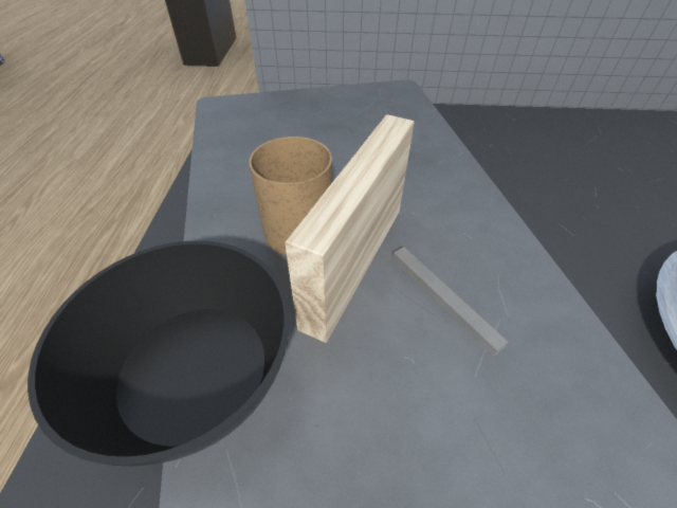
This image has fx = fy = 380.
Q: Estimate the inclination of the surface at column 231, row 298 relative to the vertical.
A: 25 degrees
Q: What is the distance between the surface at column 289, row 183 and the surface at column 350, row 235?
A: 62 millimetres
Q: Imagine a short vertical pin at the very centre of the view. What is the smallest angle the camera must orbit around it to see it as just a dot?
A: 42 degrees
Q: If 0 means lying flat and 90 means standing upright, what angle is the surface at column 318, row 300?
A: 90 degrees
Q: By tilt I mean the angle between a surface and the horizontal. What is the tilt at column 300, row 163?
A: 90 degrees
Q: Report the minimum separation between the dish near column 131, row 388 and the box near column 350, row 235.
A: 5 millimetres
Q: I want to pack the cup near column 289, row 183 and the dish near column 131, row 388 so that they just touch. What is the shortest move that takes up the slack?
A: 47 millimetres
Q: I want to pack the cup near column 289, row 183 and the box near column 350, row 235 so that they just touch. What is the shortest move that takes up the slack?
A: 19 millimetres
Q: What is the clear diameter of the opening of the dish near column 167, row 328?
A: 123 millimetres
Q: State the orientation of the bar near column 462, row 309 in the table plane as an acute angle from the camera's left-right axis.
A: 55 degrees
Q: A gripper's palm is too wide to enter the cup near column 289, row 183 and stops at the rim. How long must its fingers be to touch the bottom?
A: 66 millimetres
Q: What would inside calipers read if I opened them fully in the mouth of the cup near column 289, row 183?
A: 56 millimetres
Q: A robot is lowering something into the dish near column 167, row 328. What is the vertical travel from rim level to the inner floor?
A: 48 millimetres
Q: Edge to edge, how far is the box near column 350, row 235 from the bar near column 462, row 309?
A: 14 millimetres
